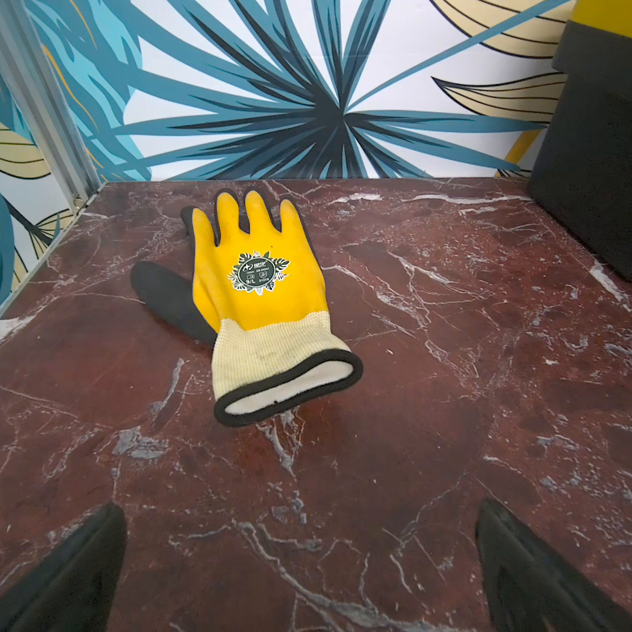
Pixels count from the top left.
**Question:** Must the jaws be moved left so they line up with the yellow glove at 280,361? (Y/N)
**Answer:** Y

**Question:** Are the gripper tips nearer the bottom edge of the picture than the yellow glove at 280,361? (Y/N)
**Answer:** Y

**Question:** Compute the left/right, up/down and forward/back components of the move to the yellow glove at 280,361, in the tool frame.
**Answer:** left 10 millimetres, down 22 millimetres and forward 102 millimetres

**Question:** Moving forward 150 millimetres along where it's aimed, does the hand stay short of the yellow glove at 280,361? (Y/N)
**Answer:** N

